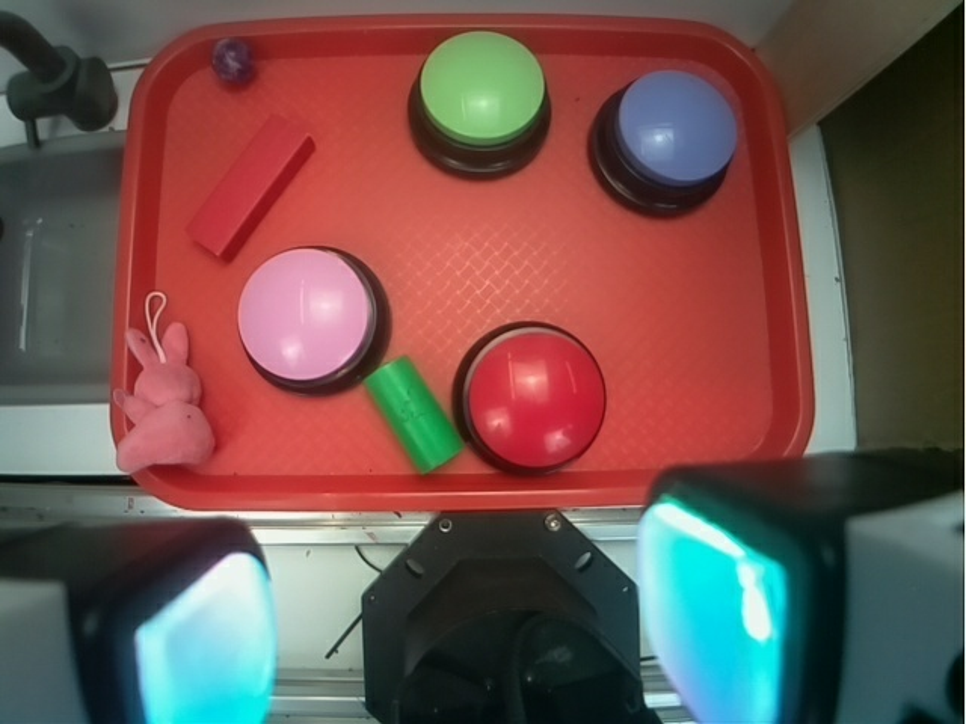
[request] Give the 3D distance separating the blue button located at (672,133) and the pink button located at (308,317).
[reply] 230 mm
[request] Check the length of the green cylinder located at (412,412).
[reply] 61 mm
[request] The green cylinder located at (412,412) width?
[reply] 29 mm
[request] Looking at the picture, what's the actual width of the small red rectangular block located at (251,186)?
[reply] 33 mm
[request] need width of the red button located at (532,394)
[reply] 77 mm
[request] Would the pink button located at (308,317) go between two walls 200 mm apart?
[reply] yes
